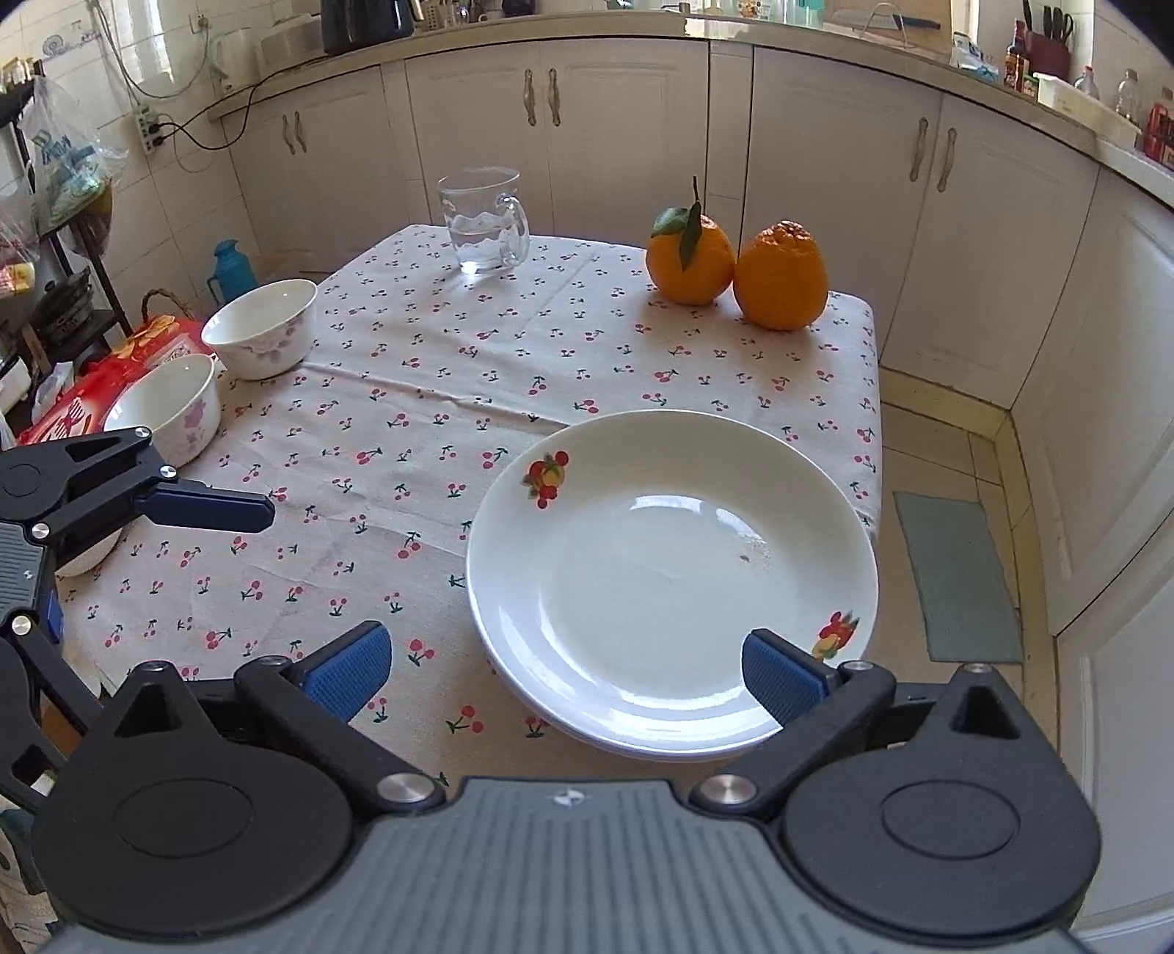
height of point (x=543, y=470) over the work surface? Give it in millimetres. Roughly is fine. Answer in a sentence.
Its height is 37 millimeters.
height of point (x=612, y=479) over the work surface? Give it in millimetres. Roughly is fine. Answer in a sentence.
It's 18 millimeters up.
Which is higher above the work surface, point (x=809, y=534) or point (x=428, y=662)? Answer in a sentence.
It's point (x=809, y=534).
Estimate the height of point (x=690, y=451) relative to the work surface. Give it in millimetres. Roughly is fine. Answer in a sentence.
It's 29 millimeters up.
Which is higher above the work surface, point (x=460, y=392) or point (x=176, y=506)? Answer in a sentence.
It's point (x=176, y=506).
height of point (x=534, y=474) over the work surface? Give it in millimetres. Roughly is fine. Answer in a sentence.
Its height is 38 millimeters.
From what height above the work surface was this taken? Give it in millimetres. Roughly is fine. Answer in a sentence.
The camera is at 236 millimeters.
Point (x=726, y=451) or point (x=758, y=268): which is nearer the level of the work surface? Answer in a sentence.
It's point (x=726, y=451).
